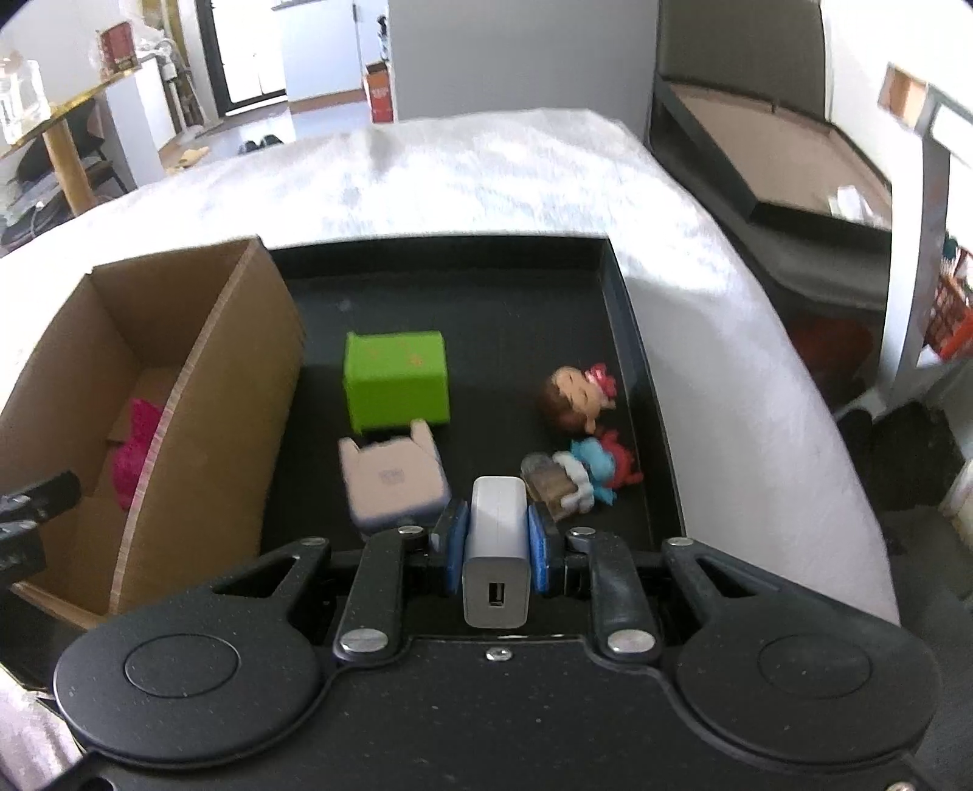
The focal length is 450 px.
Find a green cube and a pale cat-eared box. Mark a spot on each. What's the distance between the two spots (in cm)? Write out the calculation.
Green cube: at (394, 386), depth: about 19.2 cm
Pale cat-eared box: at (391, 487), depth: about 16.4 cm
Offset in the image plane: about 3.9 cm
Depth offset = 19.2 - 16.4 = 2.8 cm
Straight-line distance = sqrt(offset in the image plane^2 + depth offset^2) = sqrt(3.9^2 + 2.8^2) = 4.8 cm
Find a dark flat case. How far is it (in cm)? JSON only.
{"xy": [791, 157], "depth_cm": 46.4}
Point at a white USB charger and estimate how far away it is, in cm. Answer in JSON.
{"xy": [495, 554], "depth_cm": 10.7}
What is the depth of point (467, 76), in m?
1.133
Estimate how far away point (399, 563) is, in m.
0.078
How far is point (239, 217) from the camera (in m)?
0.398
